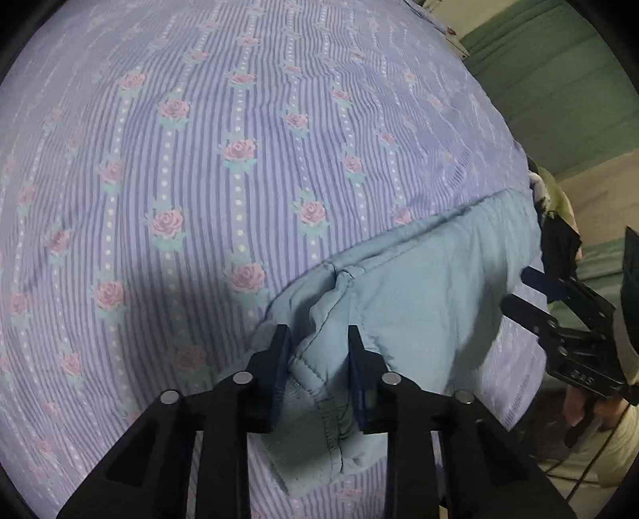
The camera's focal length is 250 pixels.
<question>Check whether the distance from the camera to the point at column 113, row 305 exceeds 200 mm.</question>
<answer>No</answer>
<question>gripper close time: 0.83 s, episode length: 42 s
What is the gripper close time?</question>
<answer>The gripper close time is 0.83 s.</answer>
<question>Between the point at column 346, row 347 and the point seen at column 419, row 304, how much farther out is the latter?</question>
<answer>The point seen at column 419, row 304 is 41 mm farther back.</answer>
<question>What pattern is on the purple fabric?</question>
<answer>Stripes, dots and pink roses</answer>
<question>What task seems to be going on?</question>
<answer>The gripper seems to be folding or handling a light blue cloth item.</answer>
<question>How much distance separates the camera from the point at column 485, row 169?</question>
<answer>About 333 mm.</answer>
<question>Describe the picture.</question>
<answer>Black gripper jaws are at a folded light blue cloth item on a purple striped, rose-patterned fabric surface, with another black device and part of a person's hand at the right.</answer>
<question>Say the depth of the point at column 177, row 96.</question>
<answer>136 mm.</answer>
